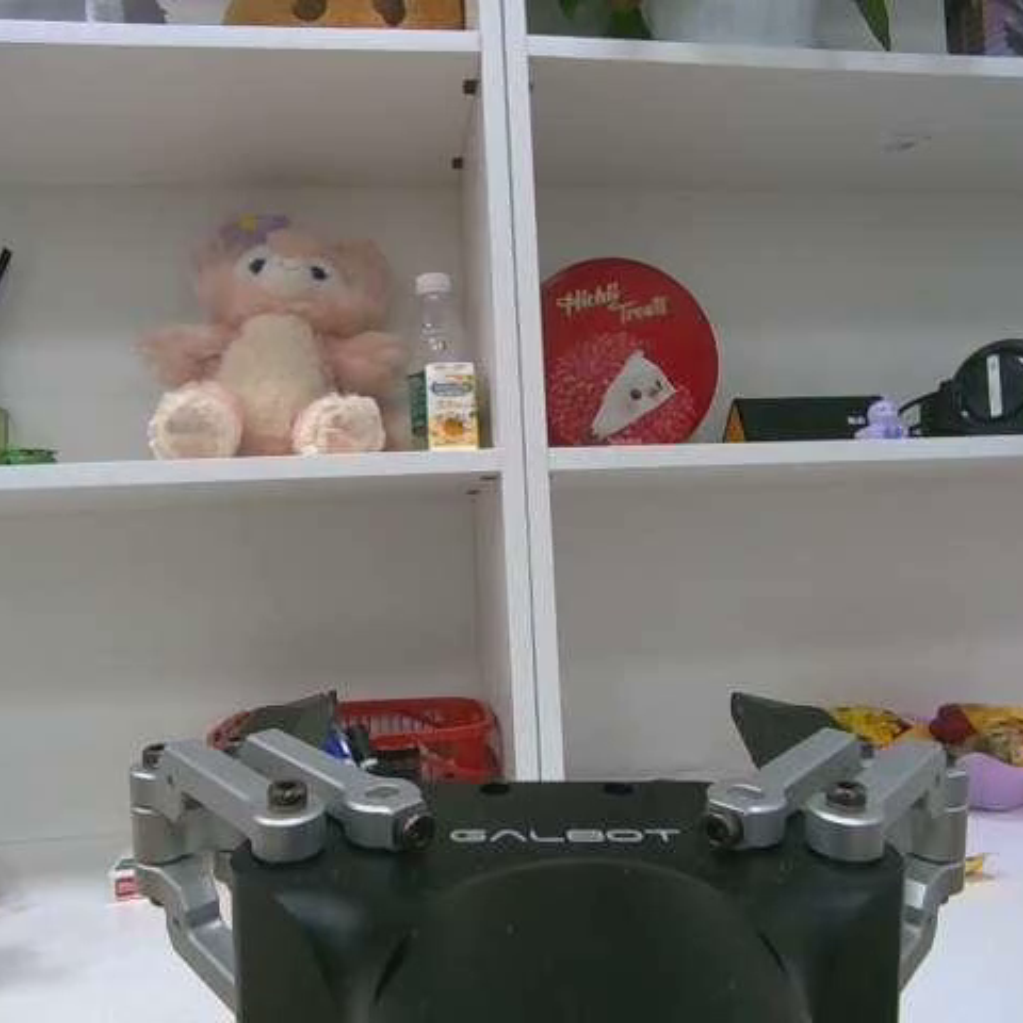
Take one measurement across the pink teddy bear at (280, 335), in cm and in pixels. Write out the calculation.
Physical span ≈ 20.8 cm
Opposite edges: (143, 341), (379, 331)
Span in pixels = sqrt((379 - 143)^2 + (341 - 331)^2) = 236 px
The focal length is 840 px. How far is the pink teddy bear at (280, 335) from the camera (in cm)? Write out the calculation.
Distance = focal length * physical span / span in pixels = 840 * 20.8 / 236 = 74.0 cm
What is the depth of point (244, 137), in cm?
76.6
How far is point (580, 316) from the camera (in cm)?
82.7
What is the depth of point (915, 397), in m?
0.94
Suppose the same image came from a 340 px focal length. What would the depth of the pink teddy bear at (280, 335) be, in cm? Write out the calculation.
Distance = focal length * physical span / span in pixels = 340 * 20.8 / 236 = 30.0 cm
